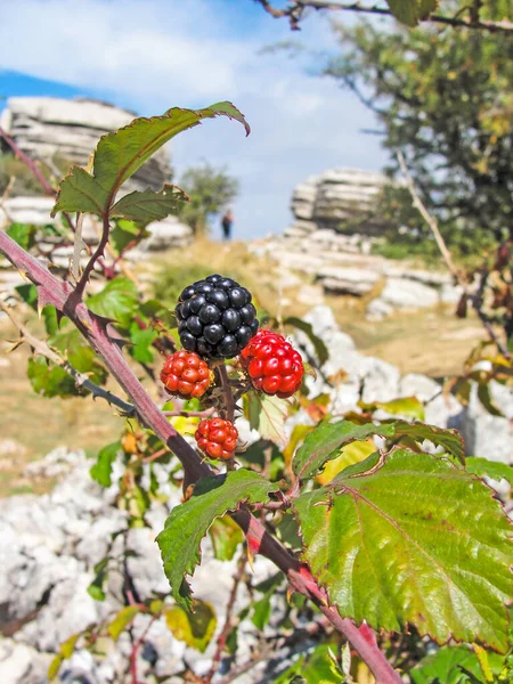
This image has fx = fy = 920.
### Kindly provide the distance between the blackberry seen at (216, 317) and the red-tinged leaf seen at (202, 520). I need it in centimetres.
About 5.0 centimetres.

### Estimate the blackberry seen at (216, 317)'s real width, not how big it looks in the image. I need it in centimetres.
About 1.9 centimetres.

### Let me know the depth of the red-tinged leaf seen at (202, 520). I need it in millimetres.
About 200 millimetres.

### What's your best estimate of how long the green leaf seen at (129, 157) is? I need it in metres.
About 0.047 metres.

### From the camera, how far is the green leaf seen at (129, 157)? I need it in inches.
About 8.1 inches.

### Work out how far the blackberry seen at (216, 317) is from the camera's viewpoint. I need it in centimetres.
About 22.2 centimetres.

